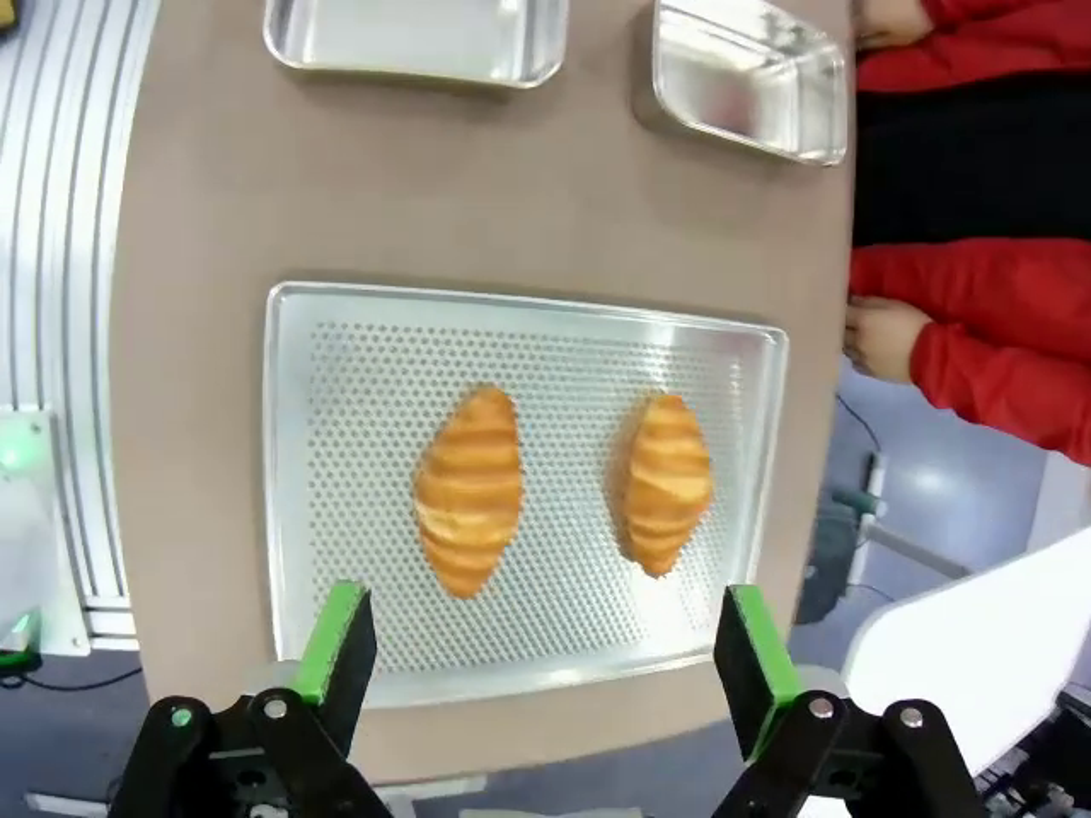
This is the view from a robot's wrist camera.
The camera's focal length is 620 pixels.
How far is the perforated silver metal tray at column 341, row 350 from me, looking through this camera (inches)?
15.1

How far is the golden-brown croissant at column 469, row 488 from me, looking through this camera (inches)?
15.3

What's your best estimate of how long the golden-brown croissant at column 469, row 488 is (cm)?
14.3

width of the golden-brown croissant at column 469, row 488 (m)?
0.071

